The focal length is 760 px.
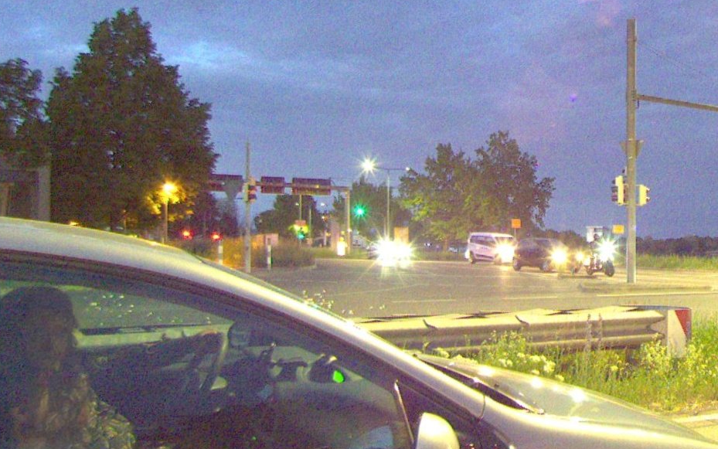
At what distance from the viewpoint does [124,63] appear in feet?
141

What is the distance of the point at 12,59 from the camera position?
3393cm

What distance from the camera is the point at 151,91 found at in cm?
4356

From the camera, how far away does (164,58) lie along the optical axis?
143 ft

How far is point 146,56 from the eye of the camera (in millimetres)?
45961

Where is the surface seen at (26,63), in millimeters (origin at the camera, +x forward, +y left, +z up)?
(33656, 12930, 6140)

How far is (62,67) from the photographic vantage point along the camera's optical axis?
43.5 m

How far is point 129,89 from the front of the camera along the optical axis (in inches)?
1666

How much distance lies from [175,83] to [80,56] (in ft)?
15.8

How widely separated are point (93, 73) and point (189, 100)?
541 centimetres

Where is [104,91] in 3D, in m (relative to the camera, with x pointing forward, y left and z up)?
(42.21, 12.60, 6.49)

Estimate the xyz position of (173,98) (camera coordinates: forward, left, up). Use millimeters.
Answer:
(42360, 9303, 6272)

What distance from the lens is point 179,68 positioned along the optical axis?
45.3 m

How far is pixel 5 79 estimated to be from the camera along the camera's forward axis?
33705mm
